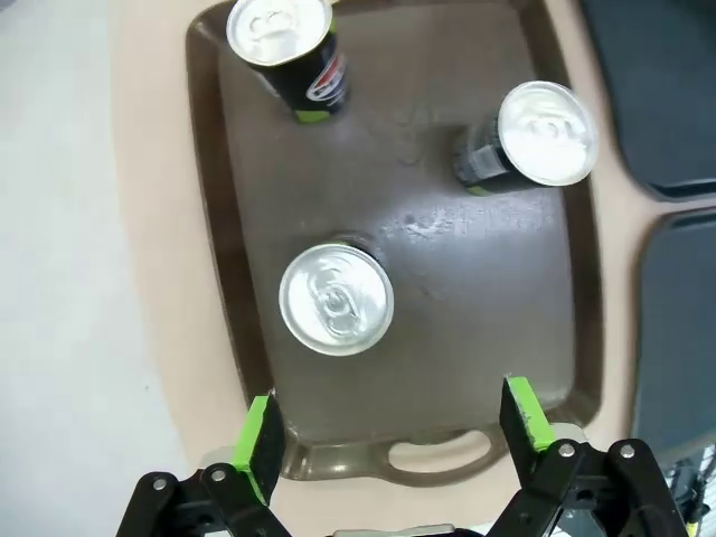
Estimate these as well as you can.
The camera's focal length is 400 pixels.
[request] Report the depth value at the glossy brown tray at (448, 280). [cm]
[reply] 30.3 centimeters
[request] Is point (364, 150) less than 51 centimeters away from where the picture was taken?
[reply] Yes
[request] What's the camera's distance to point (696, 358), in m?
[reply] 0.316 meters
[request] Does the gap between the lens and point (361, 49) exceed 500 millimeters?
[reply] No
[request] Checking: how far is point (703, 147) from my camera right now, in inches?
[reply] 10.9 inches
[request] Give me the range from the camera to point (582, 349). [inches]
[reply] 12.1 inches
